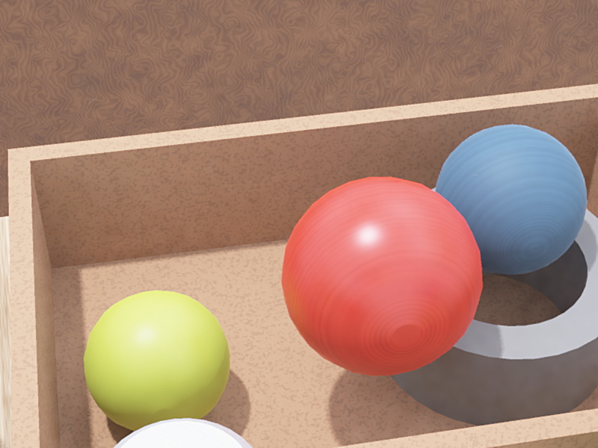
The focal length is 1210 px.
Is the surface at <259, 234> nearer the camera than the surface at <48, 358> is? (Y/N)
N
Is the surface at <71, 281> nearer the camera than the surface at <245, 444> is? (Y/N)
N
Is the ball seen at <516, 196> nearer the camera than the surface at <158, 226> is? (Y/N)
Y
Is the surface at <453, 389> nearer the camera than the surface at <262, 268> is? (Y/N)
Y
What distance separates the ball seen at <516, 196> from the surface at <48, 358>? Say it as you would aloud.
twenty-one centimetres
